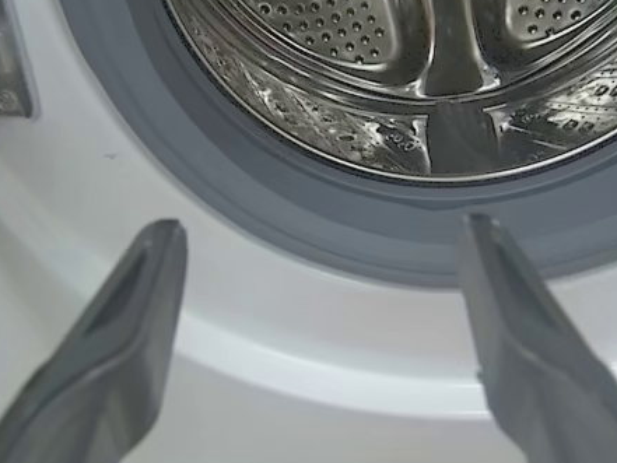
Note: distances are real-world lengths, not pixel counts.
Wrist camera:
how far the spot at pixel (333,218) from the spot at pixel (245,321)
The distance from the spot at pixel (333,218) to the spot at pixel (245,321) is 86 millimeters.
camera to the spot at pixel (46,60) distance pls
The distance between the lens and the spot at pixel (46,60) is 311 millimeters.
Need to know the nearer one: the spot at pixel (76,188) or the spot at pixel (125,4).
Measured from the camera, the closer of the spot at pixel (76,188) and the spot at pixel (125,4) is the spot at pixel (125,4).
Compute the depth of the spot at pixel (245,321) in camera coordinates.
From the viewpoint of this photo, the spot at pixel (245,321) is 395 millimeters away.
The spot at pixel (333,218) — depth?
The scene depth at the spot at pixel (333,218) is 353 millimeters.
